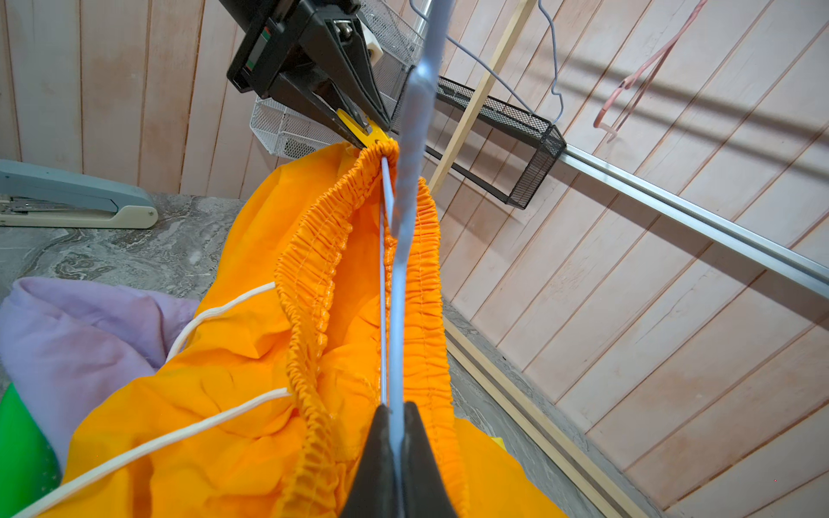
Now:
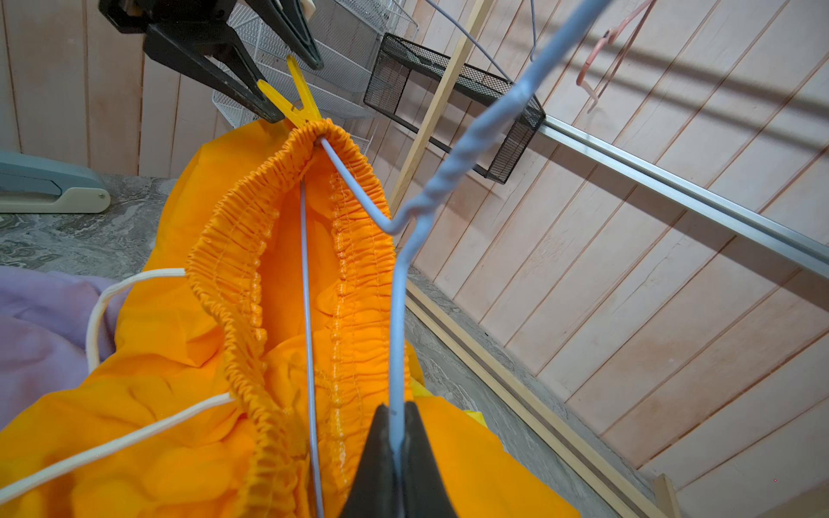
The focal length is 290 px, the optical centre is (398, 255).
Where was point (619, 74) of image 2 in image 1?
[641, 106]
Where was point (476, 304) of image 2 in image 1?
[494, 327]
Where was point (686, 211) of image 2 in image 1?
[712, 243]
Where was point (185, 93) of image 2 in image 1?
[226, 120]
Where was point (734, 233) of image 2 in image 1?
[763, 267]
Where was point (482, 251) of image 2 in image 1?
[501, 274]
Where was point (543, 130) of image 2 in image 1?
[563, 158]
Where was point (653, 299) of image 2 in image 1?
[679, 331]
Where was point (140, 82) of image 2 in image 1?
[188, 110]
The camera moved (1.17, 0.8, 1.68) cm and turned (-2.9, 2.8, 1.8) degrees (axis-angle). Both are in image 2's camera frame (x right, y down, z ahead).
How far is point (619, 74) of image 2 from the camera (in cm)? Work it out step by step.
Same point in image 1: (641, 106)
Lens distortion: small, but non-square pixels can throw off triangulation
Depth ~ 48.7 cm
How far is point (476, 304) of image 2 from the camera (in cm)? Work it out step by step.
Same point in image 1: (494, 327)
Lens distortion: small
With the camera's turn undone = (494, 327) rotated by (2.9, -2.8, -1.8) degrees = (479, 308)
Parallax in y = 308 - 304 = 4 px, too small to triangulate
Depth ~ 66.5 cm
